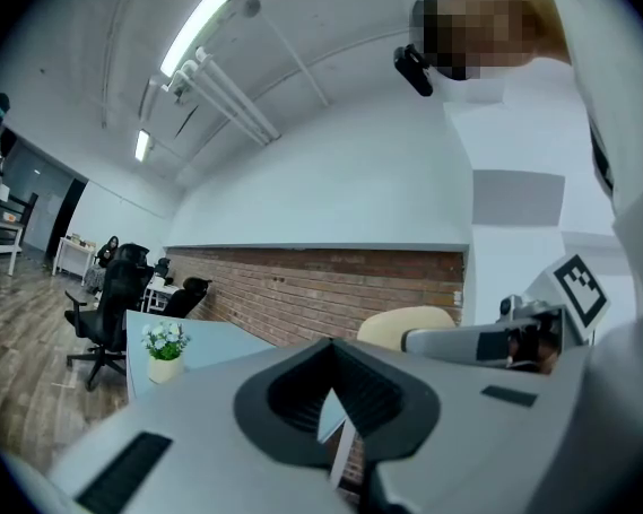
**Question:** Depth to the spot at pixel 413,172, please.
**Answer:** Approximately 77.7 centimeters.

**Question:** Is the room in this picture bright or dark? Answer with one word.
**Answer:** Bright

**Question:** closer one? the spot at pixel 199,235 / the beige chair at 397,325
**Answer:** The beige chair at 397,325 sits closer.

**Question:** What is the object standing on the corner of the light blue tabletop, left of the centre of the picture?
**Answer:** It is a small potted plant with white flowers and green leaves.

**Question:** What distance separates the beige chair at 397,325 from the spot at pixel 259,295?
**Answer:** About 126.7 centimeters, straight-line.

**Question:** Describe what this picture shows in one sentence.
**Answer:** A wide-angle view past a grey and black gripper shows an office-like room with a brick and white wall, tables, chairs, a person seated in the background and part of another person close to the camera at the upper right.

